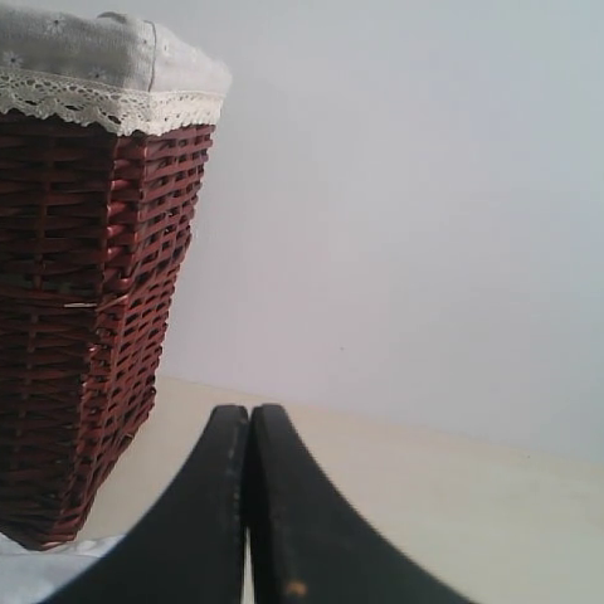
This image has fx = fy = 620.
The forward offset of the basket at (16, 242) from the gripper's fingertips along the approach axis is 0.261 metres.
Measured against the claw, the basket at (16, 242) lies left.
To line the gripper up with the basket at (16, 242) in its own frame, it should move 0.135 metres to the left and 0.040 metres down.
